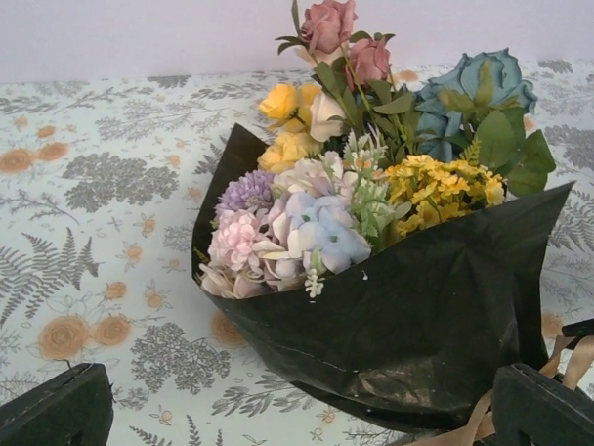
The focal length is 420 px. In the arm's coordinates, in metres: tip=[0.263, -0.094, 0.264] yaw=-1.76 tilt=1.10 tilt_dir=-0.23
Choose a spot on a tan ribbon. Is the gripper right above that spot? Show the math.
Tan ribbon: at (459, 439)
Spot straight below the gripper: below the picture
Offset right in the picture ≈ 0.129 m
Offset up in the picture ≈ 0.037 m
Picture right, in the arm's axes = (cos(yaw), sin(yaw)) = (cos(-1.76), sin(-1.76)) = (-0.188, -0.982)
Picture up, in the arm's axes = (-sin(yaw), cos(yaw)) = (0.982, -0.188)
Move = offset right * picture right + offset up * picture up = 0.129 * (-0.188, -0.982) + 0.037 * (0.982, -0.188) = (0.012, -0.134) m
Target = tip + move = (0.263, -0.094) + (0.012, -0.134) = (0.275, -0.228) m
Distance to move = sqrt(0.012^2 + (-0.134)^2) = 0.135 m
Lined up (within 0.02 m)? 0.135 >= 0.02, so no
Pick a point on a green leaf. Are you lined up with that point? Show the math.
Green leaf: at (399, 107)
Spot straight below the gripper: below the picture
Offset right in the picture ≈ 0.093 m
Offset up in the picture ≈ 0.278 m
Picture right, in the arm's axes = (cos(yaw), sin(yaw)) = (cos(-1.76), sin(-1.76)) = (-0.188, -0.982)
Picture up, in the arm's axes = (-sin(yaw), cos(yaw)) = (0.982, -0.188)
Move = offset right * picture right + offset up * picture up = 0.093 * (-0.188, -0.982) + 0.278 * (0.982, -0.188) = (0.256, -0.144) m
Target = tip + move = (0.263, -0.094) + (0.256, -0.144) = (0.519, -0.238) m
Distance to move = sqrt(0.256^2 + (-0.144)^2) = 0.294 m
Lined up (within 0.02 m)? 0.294 >= 0.02, so no
